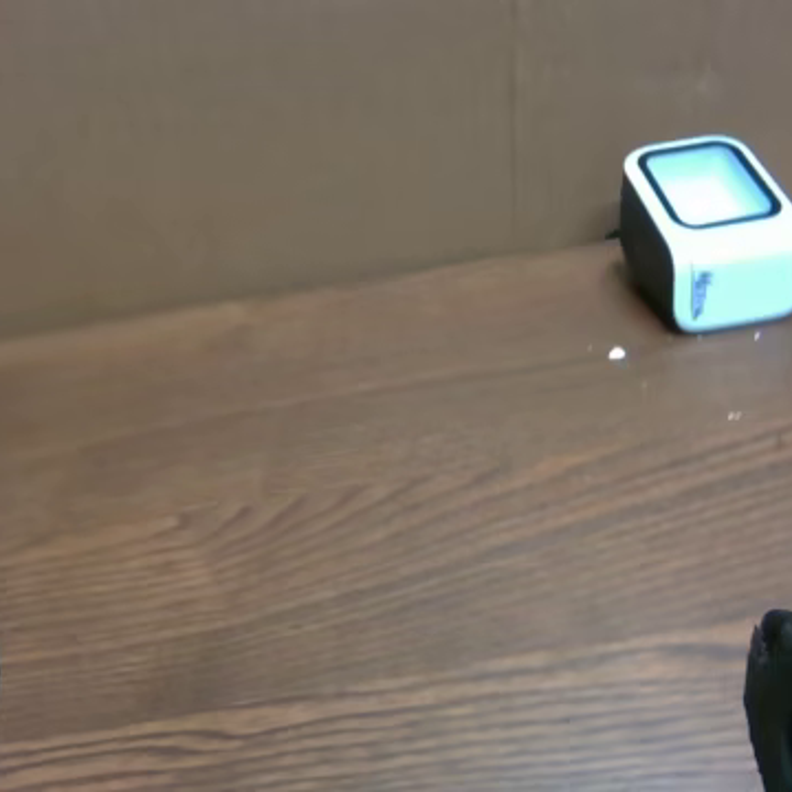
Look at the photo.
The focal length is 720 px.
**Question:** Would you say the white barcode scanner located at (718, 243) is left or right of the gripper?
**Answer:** Right.

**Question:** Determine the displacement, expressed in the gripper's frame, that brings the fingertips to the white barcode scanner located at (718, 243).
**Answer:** Right by 0.220 m / down by 0.035 m / forward by 0.367 m.

